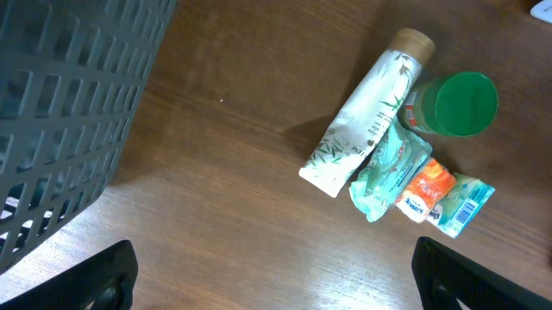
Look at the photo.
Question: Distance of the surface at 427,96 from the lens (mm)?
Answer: 295 mm.

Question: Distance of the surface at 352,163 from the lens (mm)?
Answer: 328 mm.

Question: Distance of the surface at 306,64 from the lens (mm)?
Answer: 351 mm.

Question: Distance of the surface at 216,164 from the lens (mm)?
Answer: 366 mm.

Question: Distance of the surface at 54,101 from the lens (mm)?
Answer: 171 mm.

